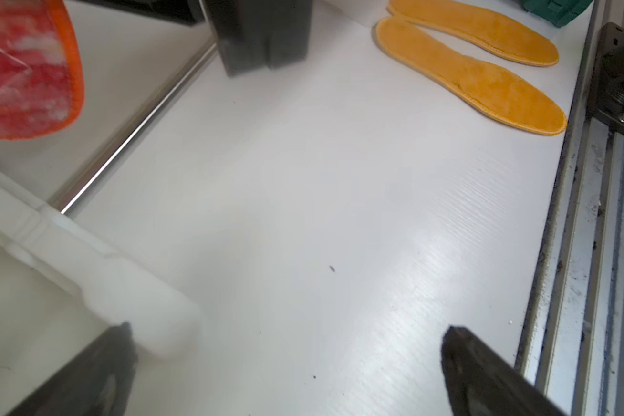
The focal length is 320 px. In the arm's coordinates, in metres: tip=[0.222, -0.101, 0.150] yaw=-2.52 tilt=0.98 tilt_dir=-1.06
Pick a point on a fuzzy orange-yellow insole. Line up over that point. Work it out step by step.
Fuzzy orange-yellow insole: pixel (482, 83)
Spot straight below the gripper: (259, 345)
Error right in the image ≈ 0.245 m
Error up in the image ≈ 0.245 m
Image right, in the arm's axes = (cos(yaw), sin(yaw)) = (cos(-2.52), sin(-2.52)) = (-0.813, -0.582)
Image up, in the arm's axes = (-sin(yaw), cos(yaw)) = (0.582, -0.813)
Move = error right × image right + error up × image up = 0.245 × (-0.813, -0.582) + 0.245 × (0.582, -0.813) = (-0.057, -0.342) m
New position = tip + move = (0.222, -0.101) + (-0.057, -0.342) = (0.165, -0.443) m
Length of the move = √((-0.057)² + (-0.342)²) = 0.347 m
Already lined up (within 0.02 m)? 0.347 ≥ 0.02, so no
